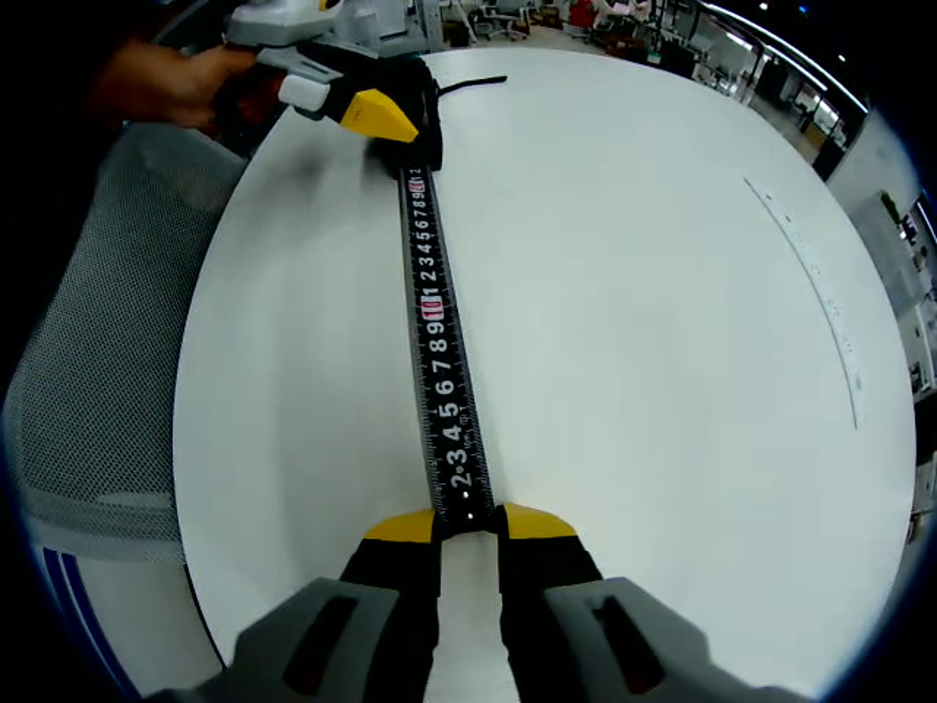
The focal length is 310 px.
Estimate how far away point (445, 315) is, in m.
0.14
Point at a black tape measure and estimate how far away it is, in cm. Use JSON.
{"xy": [454, 450], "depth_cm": 11.6}
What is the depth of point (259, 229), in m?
0.20
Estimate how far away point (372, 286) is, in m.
0.17
